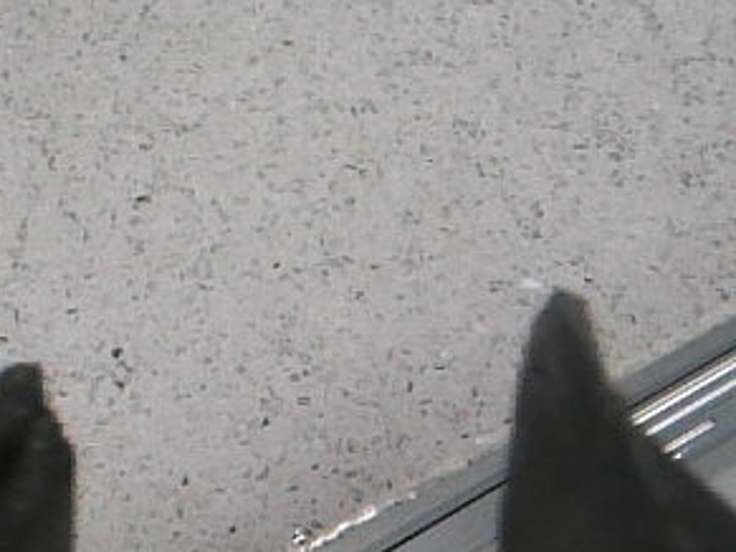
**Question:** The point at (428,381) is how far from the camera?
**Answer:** That's 12.0in.

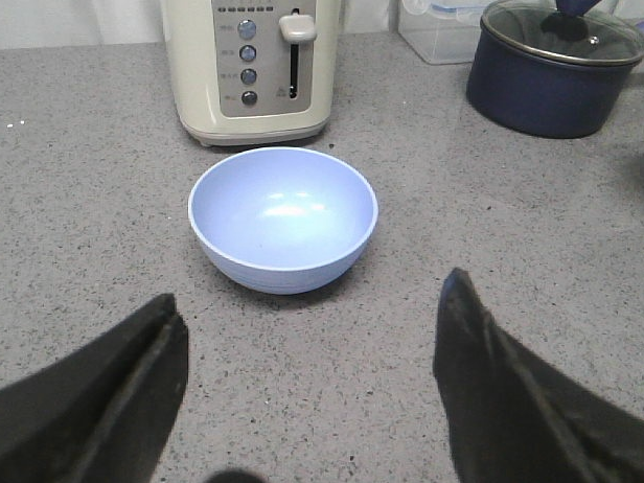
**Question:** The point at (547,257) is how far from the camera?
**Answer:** That's 16.4in.

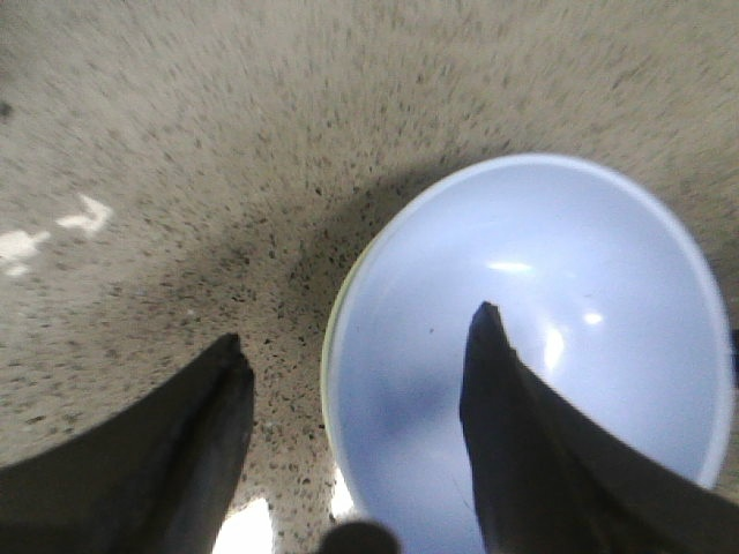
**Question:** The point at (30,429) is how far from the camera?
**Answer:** That's 8.2in.

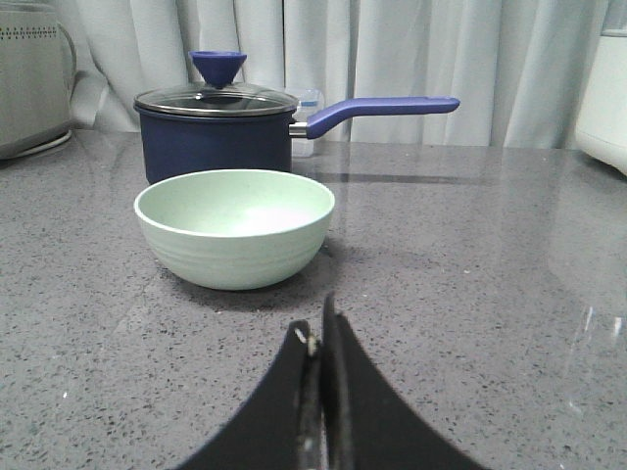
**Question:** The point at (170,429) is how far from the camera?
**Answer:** That's 8.3in.

